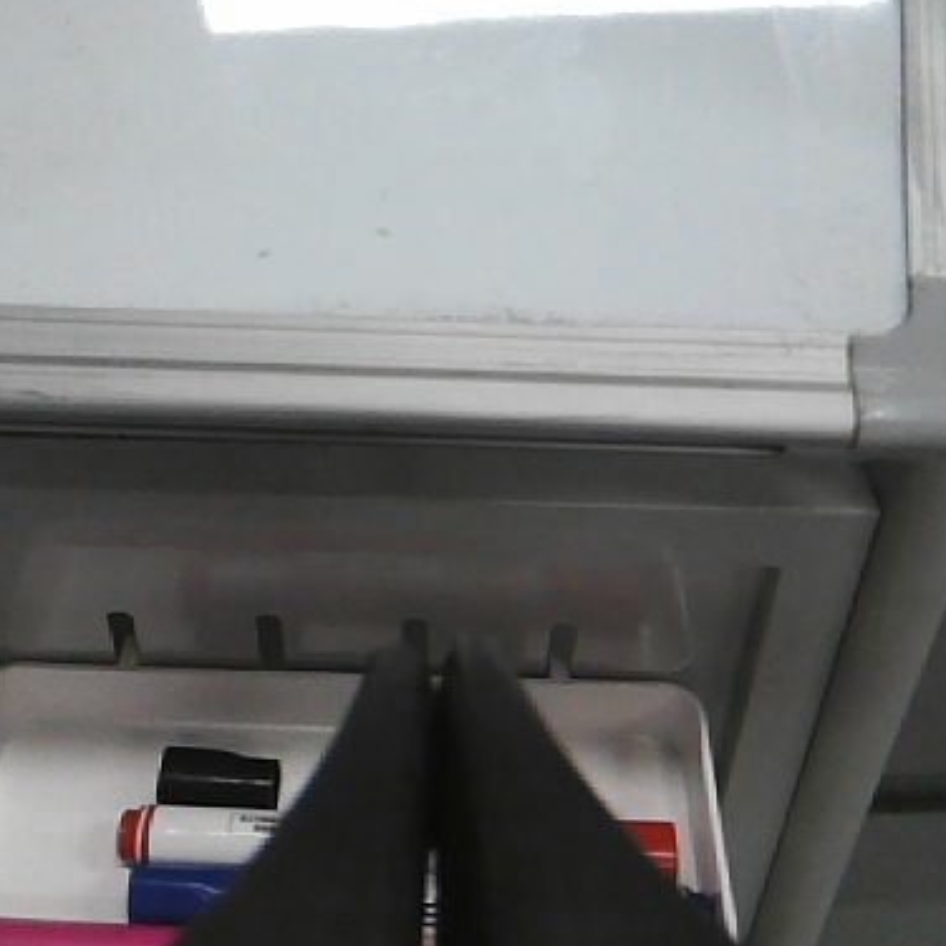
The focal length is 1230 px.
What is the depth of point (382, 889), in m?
0.07
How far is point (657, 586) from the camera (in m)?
0.32
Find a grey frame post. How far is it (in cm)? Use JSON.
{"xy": [889, 654], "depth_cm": 32.1}
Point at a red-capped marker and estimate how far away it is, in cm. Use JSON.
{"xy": [198, 838], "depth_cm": 32.5}
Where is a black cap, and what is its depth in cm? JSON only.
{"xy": [218, 778], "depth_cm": 33.8}
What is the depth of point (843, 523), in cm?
29.3
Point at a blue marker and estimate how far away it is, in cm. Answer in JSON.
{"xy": [172, 889], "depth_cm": 31.6}
